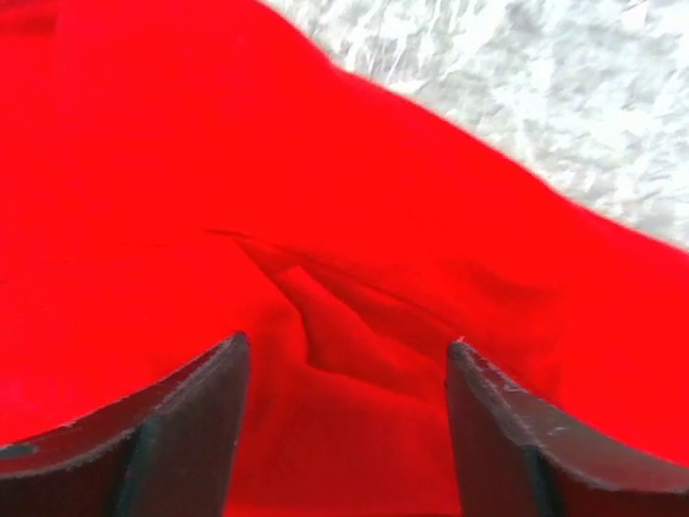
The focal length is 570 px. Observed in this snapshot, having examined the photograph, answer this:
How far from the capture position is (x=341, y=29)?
195 mm

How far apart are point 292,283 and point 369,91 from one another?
0.07m

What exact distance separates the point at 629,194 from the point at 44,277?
20.9 cm

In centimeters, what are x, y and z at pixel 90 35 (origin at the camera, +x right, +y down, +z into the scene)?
(-6.9, -6.1, 15.9)

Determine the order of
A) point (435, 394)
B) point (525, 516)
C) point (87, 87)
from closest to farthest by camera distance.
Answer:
point (525, 516) → point (87, 87) → point (435, 394)

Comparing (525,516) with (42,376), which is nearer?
(525,516)

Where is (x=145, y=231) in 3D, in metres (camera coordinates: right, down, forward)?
(-0.060, -0.008, 0.173)

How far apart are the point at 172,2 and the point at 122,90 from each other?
2.9cm

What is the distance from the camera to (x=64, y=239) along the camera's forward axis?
0.569 ft

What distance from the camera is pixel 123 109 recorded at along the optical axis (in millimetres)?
165

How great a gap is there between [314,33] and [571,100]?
0.324ft

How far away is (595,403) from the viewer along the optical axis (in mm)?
200

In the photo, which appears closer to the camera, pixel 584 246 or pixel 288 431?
pixel 288 431

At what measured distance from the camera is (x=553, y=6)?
0.21 metres

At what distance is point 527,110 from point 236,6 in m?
0.11

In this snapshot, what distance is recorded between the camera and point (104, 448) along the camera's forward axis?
76 millimetres

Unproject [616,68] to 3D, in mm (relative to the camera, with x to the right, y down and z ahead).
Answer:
(105, -73, 216)

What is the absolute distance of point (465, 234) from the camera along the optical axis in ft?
0.63

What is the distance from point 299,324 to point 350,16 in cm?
10.6

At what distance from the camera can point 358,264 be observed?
0.19 meters

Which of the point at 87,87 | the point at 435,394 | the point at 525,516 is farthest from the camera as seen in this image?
the point at 435,394

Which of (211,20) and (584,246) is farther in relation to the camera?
(584,246)

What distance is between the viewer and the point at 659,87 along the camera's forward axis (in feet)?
0.72
